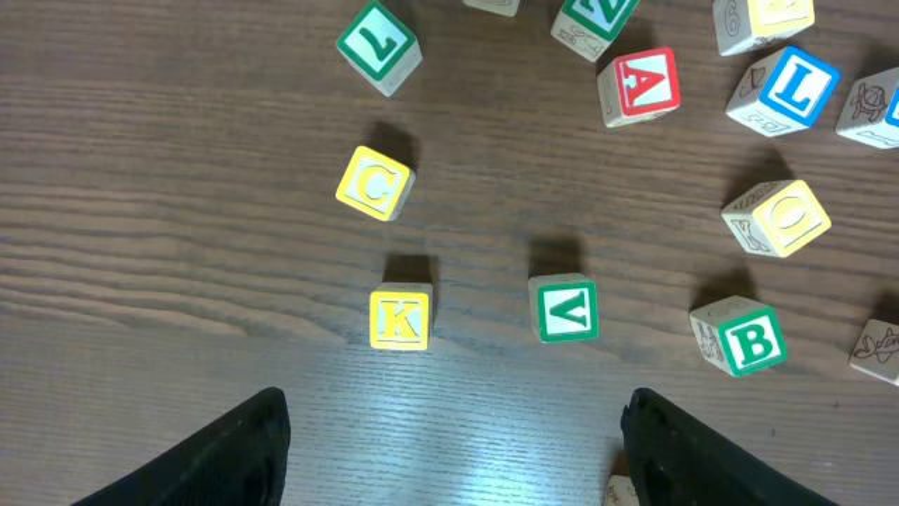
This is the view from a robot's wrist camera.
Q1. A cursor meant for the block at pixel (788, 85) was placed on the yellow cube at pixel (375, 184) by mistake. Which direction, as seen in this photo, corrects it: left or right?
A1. Right

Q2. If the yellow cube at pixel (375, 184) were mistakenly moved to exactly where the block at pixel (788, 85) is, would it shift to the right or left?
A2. Right

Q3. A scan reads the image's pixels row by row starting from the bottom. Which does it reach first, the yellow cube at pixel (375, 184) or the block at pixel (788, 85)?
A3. The yellow cube

